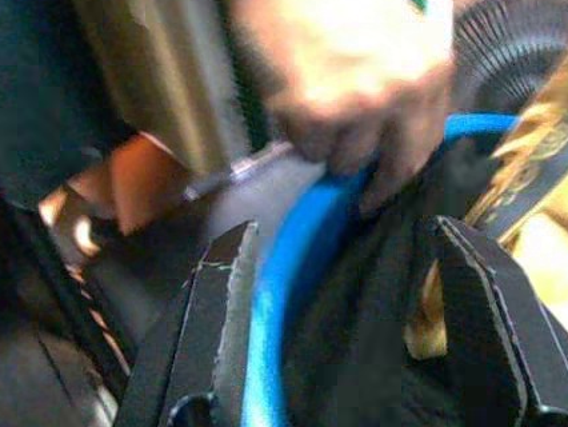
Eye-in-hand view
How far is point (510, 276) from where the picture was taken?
~87 millimeters
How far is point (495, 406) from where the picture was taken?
~77 millimeters
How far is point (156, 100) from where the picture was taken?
~286 millimeters
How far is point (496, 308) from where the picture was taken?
~81 millimeters
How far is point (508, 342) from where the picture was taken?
~76 millimeters
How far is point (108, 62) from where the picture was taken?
~306 millimeters
